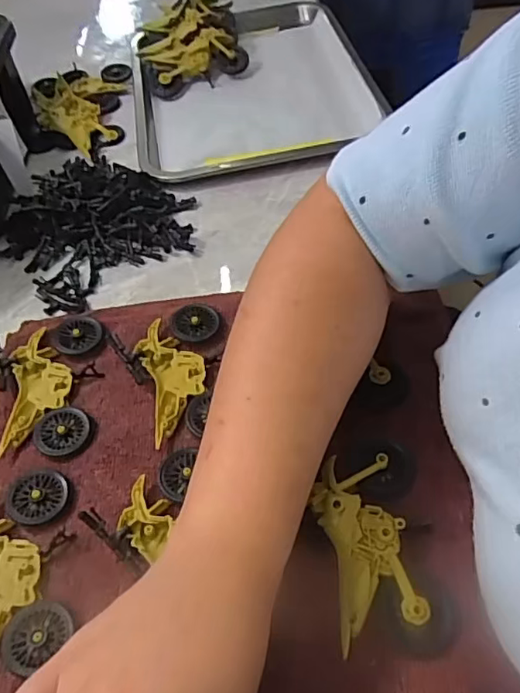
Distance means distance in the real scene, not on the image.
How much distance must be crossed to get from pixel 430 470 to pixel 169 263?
290 mm

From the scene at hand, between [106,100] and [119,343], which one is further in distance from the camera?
[106,100]

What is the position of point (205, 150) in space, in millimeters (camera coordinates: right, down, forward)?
(-60, -216, 620)

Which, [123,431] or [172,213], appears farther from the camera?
[172,213]

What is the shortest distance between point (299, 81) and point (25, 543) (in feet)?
1.902

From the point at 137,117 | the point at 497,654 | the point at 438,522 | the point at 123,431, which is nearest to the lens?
the point at 497,654

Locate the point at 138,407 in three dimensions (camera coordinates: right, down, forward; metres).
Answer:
(-0.086, 0.044, 0.390)

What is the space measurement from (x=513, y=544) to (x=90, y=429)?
0.891 feet

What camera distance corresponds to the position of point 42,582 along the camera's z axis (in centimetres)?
31.6

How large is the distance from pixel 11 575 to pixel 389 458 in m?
0.231

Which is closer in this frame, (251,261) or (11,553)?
(11,553)

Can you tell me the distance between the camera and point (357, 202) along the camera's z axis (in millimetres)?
293

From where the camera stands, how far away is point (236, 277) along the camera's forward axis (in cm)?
47.0

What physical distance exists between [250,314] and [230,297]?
167 millimetres

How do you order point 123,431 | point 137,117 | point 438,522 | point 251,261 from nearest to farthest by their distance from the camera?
point 438,522 → point 123,431 → point 251,261 → point 137,117

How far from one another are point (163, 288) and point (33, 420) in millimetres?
153

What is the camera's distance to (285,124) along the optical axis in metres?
0.623

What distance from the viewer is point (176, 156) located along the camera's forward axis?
2.023ft

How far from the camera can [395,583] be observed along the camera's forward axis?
0.930 feet

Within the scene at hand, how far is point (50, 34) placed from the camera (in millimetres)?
1085

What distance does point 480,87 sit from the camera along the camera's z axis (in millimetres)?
249

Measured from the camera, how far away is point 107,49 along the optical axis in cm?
85.7

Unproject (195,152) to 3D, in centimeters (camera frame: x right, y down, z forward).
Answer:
(-7.1, -21.3, 61.8)
